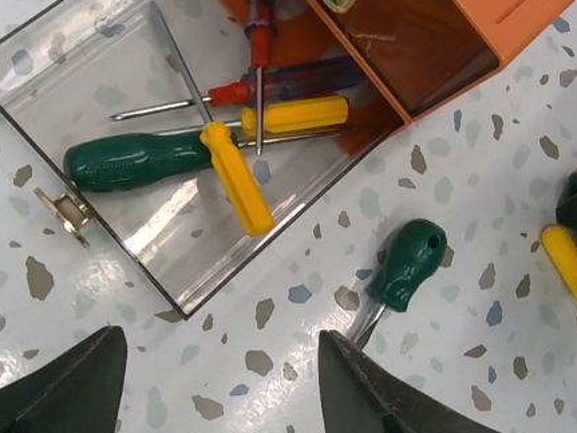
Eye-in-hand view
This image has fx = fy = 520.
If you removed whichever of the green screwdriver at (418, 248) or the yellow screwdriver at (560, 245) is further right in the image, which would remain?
the green screwdriver
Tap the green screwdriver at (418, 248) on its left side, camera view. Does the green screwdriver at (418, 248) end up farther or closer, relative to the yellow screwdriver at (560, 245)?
closer
